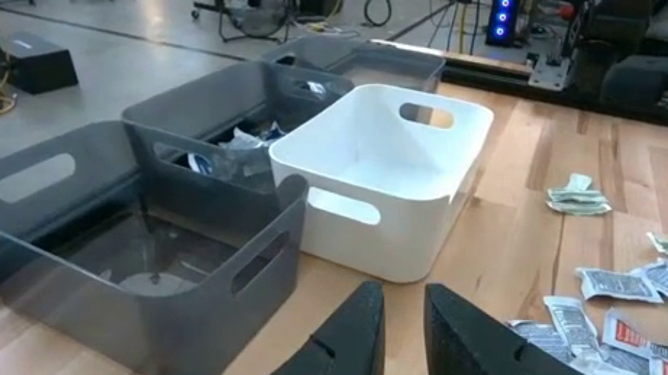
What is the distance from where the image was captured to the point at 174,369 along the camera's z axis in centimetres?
26.9

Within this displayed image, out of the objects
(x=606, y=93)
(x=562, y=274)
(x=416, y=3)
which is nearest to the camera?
(x=606, y=93)

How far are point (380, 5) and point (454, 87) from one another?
367.2 centimetres

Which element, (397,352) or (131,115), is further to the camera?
(131,115)

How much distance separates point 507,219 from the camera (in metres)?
0.44

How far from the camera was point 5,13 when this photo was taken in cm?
398.6

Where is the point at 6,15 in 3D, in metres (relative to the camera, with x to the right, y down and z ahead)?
(-2.582, -1.354, 3.959)

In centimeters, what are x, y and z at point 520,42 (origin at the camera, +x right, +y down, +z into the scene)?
(138.9, -107.3, 346.8)

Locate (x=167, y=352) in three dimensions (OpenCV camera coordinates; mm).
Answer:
(-93, 92, 261)

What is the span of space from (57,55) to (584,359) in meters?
3.42

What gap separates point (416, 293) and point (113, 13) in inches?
182.29

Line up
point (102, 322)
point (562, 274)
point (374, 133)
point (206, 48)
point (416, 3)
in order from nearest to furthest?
point (102, 322), point (562, 274), point (374, 133), point (206, 48), point (416, 3)

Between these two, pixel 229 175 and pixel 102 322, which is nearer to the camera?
pixel 102 322

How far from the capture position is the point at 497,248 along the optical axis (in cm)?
40.0

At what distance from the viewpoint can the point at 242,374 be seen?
0.29 m

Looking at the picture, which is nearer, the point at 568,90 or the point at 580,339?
the point at 580,339

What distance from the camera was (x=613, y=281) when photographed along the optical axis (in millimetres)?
356

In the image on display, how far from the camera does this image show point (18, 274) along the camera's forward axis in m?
0.29

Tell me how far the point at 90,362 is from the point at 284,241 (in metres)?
0.14

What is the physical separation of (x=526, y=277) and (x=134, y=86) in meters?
3.17

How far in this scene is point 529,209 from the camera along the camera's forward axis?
1.487 ft

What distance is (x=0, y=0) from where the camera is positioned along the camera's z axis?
417.9 centimetres

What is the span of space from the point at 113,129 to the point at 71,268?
0.584ft
